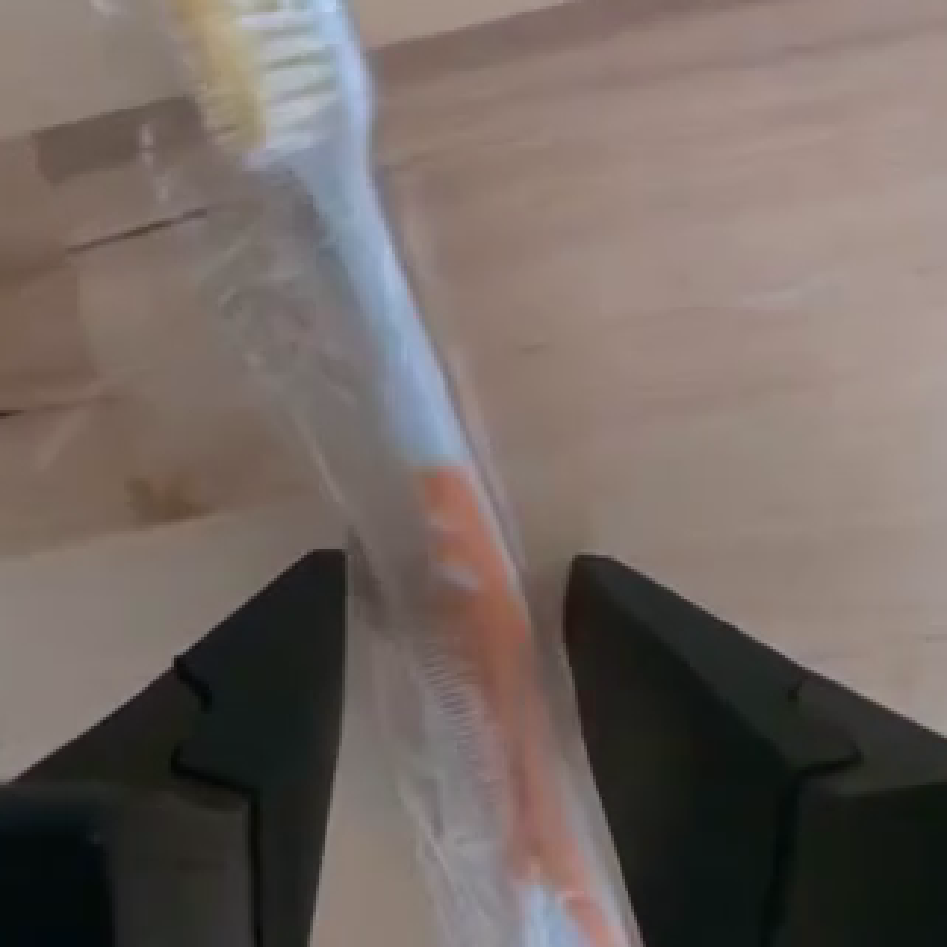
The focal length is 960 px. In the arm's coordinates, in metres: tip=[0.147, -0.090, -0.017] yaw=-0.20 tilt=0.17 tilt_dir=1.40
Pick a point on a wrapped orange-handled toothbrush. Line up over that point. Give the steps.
Wrapped orange-handled toothbrush: pixel (420, 526)
Going straight down, the gripper lands at: (456, 593)
Gap right in the picture ≈ -0.005 m
Gap up in the picture ≈ 0.008 m
Picture right, in the arm's axes = (cos(yaw), sin(yaw)) = (cos(-0.20), sin(-0.20)) = (0.980, -0.199)
Picture up, in the arm's axes = (-sin(yaw), cos(yaw)) = (0.199, 0.980)
Move = gap right × picture right + gap up × picture up = -0.005 × (0.980, -0.199) + 0.008 × (0.199, 0.980) = (-0.003, 0.009) m
Goal = tip + move = (0.147, -0.090) + (-0.003, 0.009) = (0.144, -0.081) m
Distance to move = √((-0.003)² + 0.009²) = 0.009 m
Lined up already (within 0.02 m)? 0.009 < 0.02, so yes
